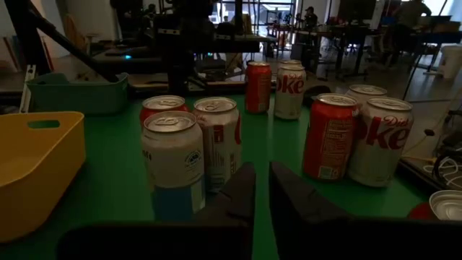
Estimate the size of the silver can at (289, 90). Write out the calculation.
Physical size ~ 12.2 cm
Endpoints: (287, 118), (292, 66)
Size in the image = sqrt((292 - 287)**2 + (118 - 66)**2) = 52 px
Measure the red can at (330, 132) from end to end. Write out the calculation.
Physical size ~ 12.8 cm
Endpoints: (323, 179), (337, 94)
Size in the image = sqrt((337 - 323)**2 + (179 - 94)**2) = 86 px
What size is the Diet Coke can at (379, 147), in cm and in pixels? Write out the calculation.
Physical size ~ 13.0 cm
Endpoints: (371, 186), (391, 98)
Size in the image = sqrt((391 - 371)**2 + (186 - 98)**2) = 90 px
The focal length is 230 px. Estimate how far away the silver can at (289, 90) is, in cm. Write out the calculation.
Distance from the camera = focal length * physical size / size in the image = 230 * 12.2 / 52 = 54.0 cm
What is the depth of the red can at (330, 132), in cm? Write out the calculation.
Distance from the camera = focal length * physical size / size in the image = 230 * 12.8 / 86 = 34.2 cm
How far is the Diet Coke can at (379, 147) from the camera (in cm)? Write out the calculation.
Distance from the camera = focal length * physical size / size in the image = 230 * 13.0 / 90 = 33.2 cm
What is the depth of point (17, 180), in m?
0.232
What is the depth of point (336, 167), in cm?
34.4
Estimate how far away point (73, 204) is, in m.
0.316
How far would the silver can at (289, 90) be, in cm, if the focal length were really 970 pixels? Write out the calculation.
Distance from the camera = focal length * physical size / size in the image = 970 * 12.2 / 52 = 227.6 cm
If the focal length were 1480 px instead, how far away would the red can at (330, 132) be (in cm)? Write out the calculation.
Distance from the camera = focal length * physical size / size in the image = 1480 * 12.8 / 86 = 220.3 cm
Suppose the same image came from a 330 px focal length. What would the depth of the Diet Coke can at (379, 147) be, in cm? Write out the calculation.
Distance from the camera = focal length * physical size / size in the image = 330 * 13.0 / 90 = 47.7 cm
